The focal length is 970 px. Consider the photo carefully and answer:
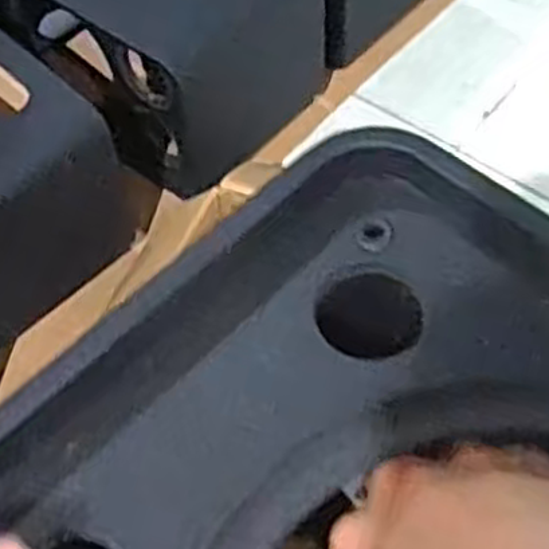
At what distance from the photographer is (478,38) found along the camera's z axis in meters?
1.431

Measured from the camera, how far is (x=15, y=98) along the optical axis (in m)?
1.051

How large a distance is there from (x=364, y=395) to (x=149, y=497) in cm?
7.5

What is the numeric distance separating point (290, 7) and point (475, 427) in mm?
950

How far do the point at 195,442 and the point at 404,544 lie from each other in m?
0.072

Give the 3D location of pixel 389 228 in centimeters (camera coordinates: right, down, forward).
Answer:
(4.1, -1.7, 34.7)

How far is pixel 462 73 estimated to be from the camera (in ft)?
4.556

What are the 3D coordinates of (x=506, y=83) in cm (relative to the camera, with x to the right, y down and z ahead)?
(33.3, -27.4, 139.5)

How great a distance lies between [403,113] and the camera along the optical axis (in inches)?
52.61

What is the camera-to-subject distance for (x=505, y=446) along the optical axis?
32.7cm

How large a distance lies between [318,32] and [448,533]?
97.7 centimetres

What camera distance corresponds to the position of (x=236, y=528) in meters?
0.305

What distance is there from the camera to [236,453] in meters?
0.317

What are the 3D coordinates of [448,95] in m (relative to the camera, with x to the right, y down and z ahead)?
(0.245, -0.251, 1.362)

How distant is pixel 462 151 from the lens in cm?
132.1

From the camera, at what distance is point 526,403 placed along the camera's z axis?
0.322 metres
